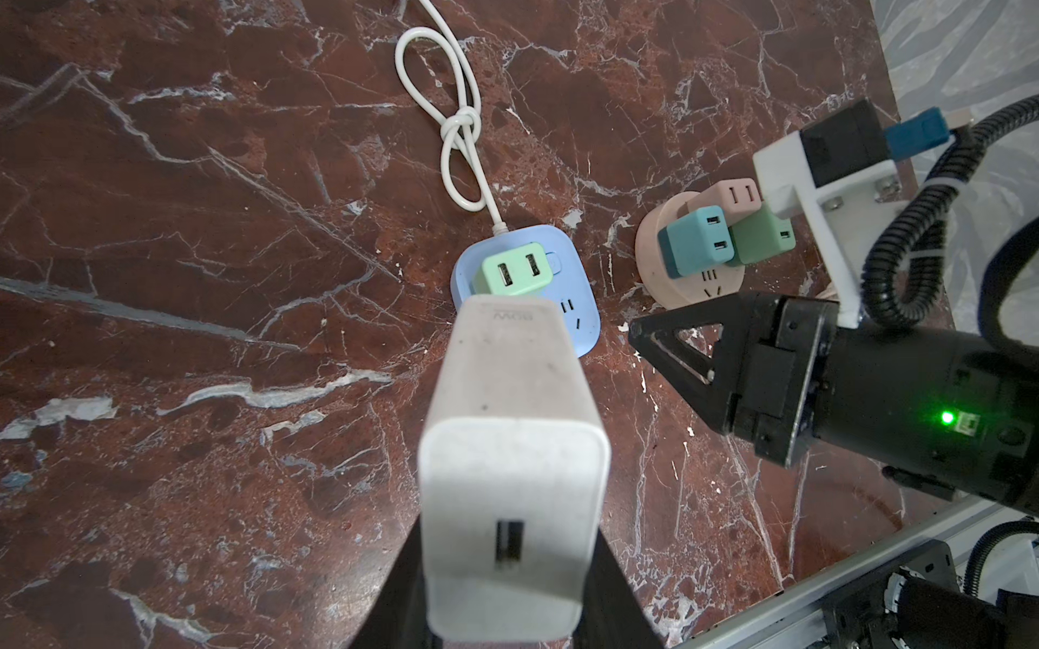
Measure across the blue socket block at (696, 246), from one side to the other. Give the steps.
Actual span ≈ 4.0 cm
Edges: (686, 215), (704, 269)
Apparent span = √((704 - 686)² + (269 - 215)²) = 57 px
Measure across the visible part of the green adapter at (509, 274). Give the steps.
Actual span ≈ 4.7 cm
Edges: (472, 286), (548, 262)
Apparent span = √((548 - 472)² + (286 - 262)²) = 80 px
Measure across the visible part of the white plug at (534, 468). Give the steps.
Actual span ≈ 3.1 cm
Edges: (418, 468), (608, 468)
Apparent span = 608 - 418 = 190 px
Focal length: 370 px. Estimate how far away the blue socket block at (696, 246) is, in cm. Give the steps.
Depth = focal length · actual span / apparent span = 370 · 4.0 / 57 = 26.0 cm
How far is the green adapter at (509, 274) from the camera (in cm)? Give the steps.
Depth = focal length · actual span / apparent span = 370 · 4.7 / 80 = 21.7 cm
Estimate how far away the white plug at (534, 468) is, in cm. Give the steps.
Depth = focal length · actual span / apparent span = 370 · 3.1 / 190 = 6.0 cm
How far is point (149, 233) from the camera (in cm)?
21.9
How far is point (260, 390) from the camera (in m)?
0.23
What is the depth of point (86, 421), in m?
0.20
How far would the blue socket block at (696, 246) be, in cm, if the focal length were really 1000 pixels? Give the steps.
Depth = focal length · actual span / apparent span = 1000 · 4.0 / 57 = 70.2 cm
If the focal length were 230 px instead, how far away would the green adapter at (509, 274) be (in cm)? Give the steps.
Depth = focal length · actual span / apparent span = 230 · 4.7 / 80 = 13.5 cm
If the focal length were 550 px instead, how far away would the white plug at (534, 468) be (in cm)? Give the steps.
Depth = focal length · actual span / apparent span = 550 · 3.1 / 190 = 9.0 cm
